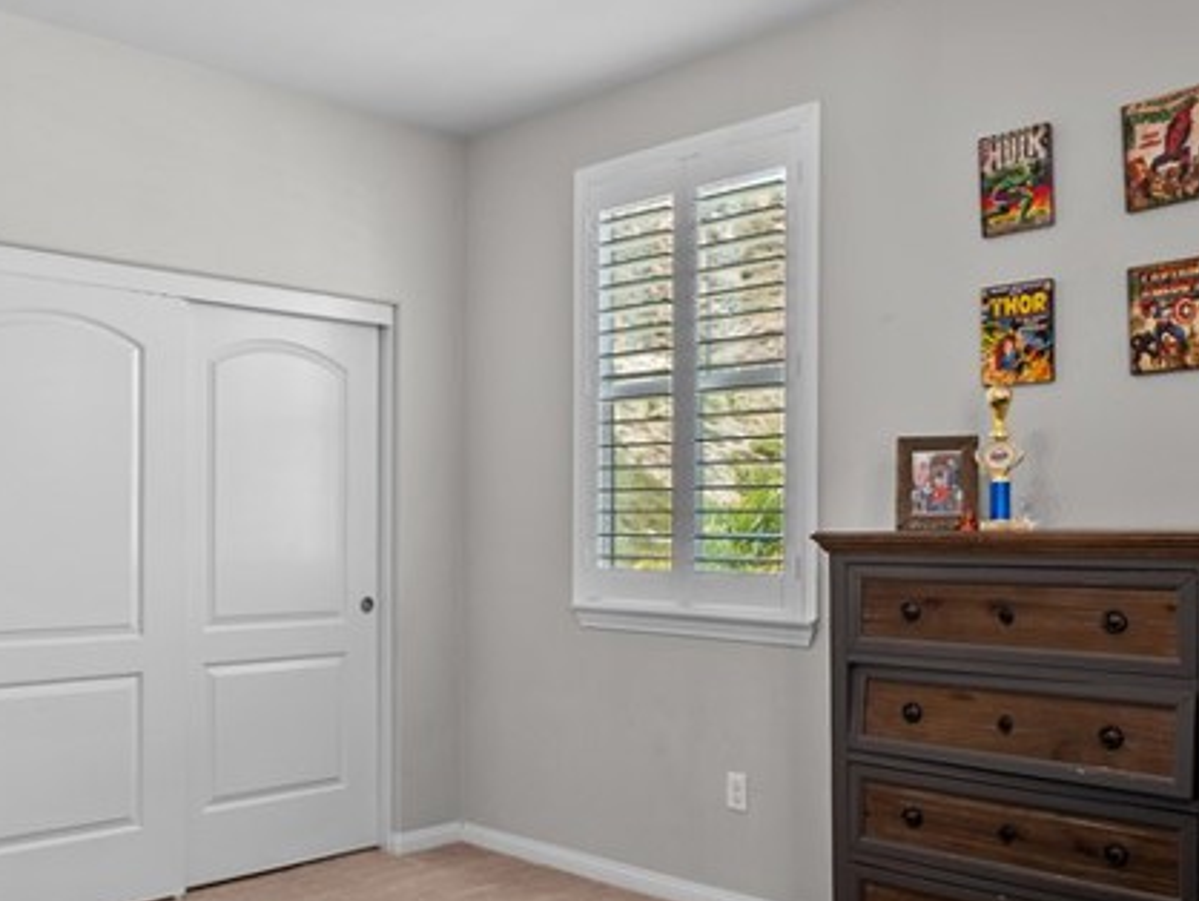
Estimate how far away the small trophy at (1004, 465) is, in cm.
288.5
